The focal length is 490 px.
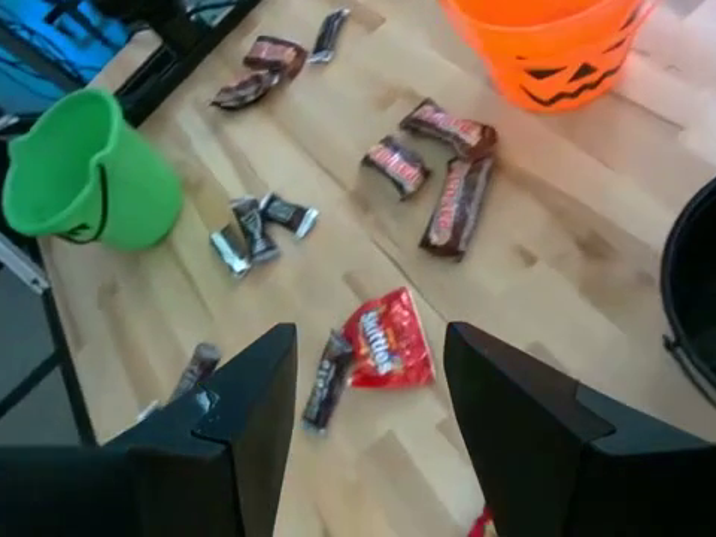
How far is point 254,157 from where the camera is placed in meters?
0.552

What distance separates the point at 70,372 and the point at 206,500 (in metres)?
0.613

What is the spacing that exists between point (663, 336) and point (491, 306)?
11.5cm

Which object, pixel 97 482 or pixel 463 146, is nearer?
pixel 97 482

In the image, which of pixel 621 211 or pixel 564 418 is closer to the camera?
pixel 564 418

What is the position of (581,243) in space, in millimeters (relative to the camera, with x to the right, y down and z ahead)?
(169, -19, 376)

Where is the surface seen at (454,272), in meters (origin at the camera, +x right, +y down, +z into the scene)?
(0.080, 0.003, 0.409)

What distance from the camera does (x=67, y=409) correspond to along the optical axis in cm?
54.3

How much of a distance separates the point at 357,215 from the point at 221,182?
0.622 ft

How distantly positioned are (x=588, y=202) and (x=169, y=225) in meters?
0.436

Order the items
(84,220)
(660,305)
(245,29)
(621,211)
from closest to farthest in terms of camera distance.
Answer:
(660,305) → (621,211) → (84,220) → (245,29)

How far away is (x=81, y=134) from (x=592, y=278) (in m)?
0.541

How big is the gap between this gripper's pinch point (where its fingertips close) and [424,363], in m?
0.287

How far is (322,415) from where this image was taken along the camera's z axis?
0.403m

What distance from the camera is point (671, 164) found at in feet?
1.206

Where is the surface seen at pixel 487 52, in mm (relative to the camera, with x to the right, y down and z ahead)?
(97, -163, 370)

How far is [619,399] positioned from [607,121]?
0.218 m

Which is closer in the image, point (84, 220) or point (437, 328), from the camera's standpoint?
point (437, 328)

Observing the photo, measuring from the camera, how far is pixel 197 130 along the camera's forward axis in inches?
24.07

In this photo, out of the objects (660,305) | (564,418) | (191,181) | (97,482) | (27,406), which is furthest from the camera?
(27,406)

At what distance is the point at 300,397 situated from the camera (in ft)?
1.404

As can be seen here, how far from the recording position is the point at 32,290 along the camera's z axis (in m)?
0.696

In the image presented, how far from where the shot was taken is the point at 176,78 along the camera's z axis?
0.658 metres

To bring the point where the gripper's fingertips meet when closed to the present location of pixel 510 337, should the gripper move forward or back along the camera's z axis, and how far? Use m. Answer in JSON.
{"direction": "forward", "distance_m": 0.264}

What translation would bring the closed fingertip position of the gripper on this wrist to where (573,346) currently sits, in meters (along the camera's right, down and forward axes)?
(0.148, 0.038, 0.244)

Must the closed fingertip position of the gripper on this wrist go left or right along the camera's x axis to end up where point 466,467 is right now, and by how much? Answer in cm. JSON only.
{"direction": "right", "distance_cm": 7.2}

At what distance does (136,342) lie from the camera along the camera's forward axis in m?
0.532
